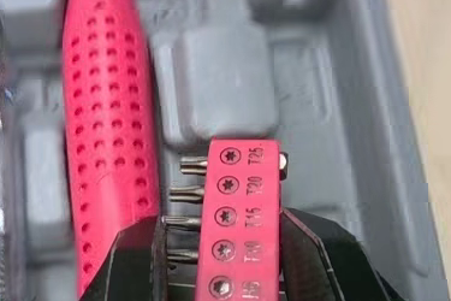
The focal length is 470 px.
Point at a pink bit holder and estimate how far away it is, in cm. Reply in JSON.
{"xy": [237, 258], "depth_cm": 9.2}
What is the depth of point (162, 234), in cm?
9.7
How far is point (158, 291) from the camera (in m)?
0.072
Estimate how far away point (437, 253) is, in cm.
10.4
